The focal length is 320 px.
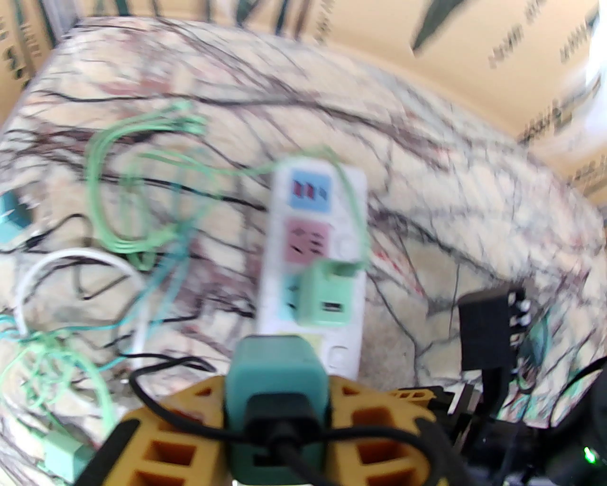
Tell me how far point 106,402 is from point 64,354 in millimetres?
59

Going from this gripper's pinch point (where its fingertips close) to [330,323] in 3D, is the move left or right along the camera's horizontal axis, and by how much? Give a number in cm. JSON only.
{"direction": "right", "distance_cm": 3.7}

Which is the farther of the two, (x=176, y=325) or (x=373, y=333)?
(x=373, y=333)

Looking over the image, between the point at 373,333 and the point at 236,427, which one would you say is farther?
the point at 373,333

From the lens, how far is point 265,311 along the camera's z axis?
21.7 cm

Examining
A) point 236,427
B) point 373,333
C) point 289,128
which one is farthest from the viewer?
point 289,128

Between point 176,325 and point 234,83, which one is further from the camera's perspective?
point 234,83

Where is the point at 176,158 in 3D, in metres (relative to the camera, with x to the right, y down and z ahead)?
(-0.090, -0.068, 0.270)

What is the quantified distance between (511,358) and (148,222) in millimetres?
276

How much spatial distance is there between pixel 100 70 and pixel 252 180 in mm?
234

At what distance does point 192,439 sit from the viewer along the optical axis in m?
0.057

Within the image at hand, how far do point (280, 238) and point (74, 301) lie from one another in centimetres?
18.0

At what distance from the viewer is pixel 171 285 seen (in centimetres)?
23.9

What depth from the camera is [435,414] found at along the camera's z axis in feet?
0.506

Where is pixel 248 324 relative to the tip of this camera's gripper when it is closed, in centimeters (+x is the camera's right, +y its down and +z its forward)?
(-1.7, 2.5, 14.8)

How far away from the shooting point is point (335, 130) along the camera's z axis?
0.308m

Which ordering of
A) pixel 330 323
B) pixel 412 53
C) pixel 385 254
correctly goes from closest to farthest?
pixel 330 323 < pixel 385 254 < pixel 412 53

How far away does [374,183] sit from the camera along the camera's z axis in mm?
297

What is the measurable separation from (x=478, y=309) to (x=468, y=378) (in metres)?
0.190

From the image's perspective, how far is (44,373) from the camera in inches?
7.62

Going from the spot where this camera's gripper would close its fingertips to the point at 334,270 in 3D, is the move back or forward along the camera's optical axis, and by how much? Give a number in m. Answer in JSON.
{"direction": "forward", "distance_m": 0.091}

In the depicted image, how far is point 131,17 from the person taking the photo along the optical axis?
1.052 feet

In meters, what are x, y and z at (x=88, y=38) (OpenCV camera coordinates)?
(-0.254, -0.264, 0.301)

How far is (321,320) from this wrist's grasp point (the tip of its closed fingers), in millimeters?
91

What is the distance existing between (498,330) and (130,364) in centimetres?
25.2

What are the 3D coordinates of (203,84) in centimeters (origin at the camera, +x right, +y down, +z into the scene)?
(-7.7, -15.7, 30.0)

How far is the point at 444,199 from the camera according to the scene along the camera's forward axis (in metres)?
0.309
